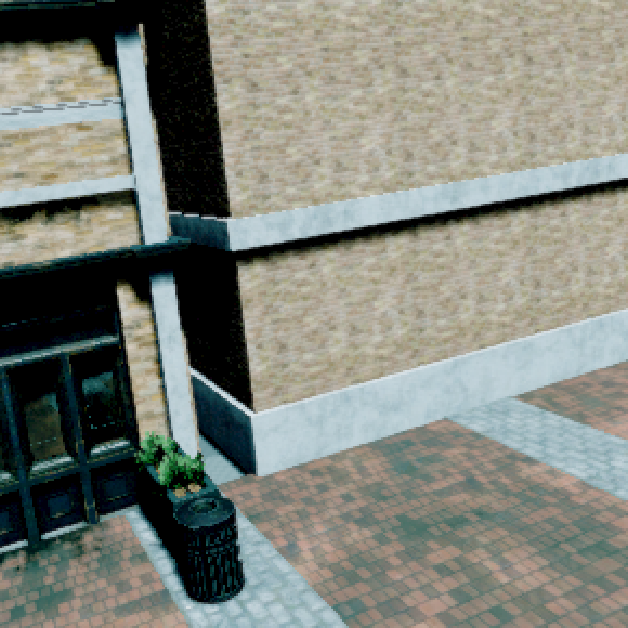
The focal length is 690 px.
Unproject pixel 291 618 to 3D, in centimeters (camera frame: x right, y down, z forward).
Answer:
(-26, 286, 676)

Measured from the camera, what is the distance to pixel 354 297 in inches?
392

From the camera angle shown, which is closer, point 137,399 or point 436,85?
point 137,399

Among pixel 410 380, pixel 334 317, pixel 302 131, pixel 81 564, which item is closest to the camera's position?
pixel 81 564

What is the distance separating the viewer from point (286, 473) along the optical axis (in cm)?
962

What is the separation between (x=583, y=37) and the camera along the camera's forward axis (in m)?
11.3

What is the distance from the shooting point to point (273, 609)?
689cm

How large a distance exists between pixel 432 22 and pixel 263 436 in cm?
620

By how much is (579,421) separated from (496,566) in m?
3.85

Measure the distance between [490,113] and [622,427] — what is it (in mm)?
4810

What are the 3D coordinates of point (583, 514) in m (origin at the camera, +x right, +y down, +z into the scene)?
(2.90, 2.19, 8.28)

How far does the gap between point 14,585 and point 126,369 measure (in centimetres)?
272

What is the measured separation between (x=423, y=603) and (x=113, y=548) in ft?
11.6

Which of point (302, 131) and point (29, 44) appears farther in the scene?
point (302, 131)

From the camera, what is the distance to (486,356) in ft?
36.9

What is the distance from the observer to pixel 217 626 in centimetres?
667

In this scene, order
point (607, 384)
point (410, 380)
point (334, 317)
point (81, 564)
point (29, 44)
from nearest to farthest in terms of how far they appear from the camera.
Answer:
point (29, 44), point (81, 564), point (334, 317), point (410, 380), point (607, 384)

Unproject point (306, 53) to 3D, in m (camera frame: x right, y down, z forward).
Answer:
(-0.14, -3.41, 8.92)

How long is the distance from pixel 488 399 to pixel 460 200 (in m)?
3.20

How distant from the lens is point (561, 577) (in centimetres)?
725

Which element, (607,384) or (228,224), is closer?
(228,224)

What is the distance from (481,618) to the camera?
6.71 meters

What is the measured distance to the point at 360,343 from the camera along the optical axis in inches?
399
